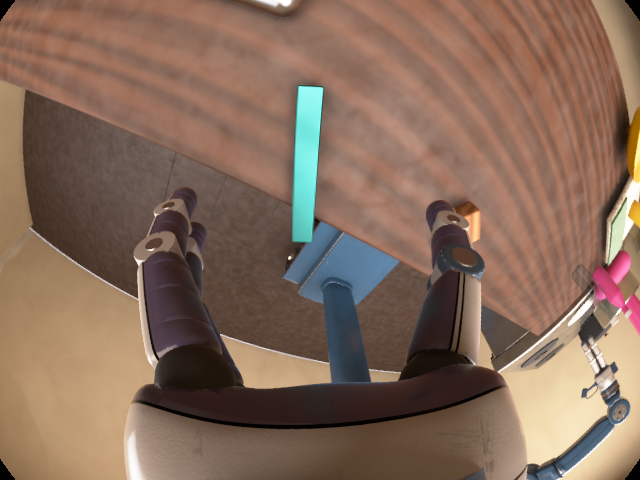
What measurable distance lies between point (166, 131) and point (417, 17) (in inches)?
11.15

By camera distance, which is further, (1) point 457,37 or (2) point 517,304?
(2) point 517,304

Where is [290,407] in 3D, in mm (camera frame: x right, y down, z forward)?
(-5, 26, 29)

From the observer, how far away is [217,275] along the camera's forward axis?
1.52 m

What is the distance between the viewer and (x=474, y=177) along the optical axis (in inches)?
9.59

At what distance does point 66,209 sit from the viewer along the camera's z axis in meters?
1.08

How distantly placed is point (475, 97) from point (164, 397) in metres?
0.31

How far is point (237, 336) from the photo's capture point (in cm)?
199.2

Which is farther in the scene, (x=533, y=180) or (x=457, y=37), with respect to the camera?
(x=533, y=180)

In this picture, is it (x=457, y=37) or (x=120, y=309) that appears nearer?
(x=457, y=37)

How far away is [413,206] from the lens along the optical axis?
0.27 metres

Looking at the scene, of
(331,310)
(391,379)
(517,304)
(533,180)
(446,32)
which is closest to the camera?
(446,32)

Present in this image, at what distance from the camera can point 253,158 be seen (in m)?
0.22

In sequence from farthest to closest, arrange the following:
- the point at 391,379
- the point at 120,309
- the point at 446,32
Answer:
the point at 391,379
the point at 120,309
the point at 446,32

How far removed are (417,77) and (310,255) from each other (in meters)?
1.06

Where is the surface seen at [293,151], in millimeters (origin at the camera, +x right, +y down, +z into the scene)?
(-27, -89, 222)

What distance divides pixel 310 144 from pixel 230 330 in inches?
83.36

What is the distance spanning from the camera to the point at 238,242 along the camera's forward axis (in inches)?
53.98

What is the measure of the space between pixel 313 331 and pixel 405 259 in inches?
72.36

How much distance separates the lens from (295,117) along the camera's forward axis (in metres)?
0.19

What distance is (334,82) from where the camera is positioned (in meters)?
0.18

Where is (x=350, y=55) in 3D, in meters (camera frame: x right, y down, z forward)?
(0.028, -0.170, 0.168)

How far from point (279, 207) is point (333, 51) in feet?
3.65
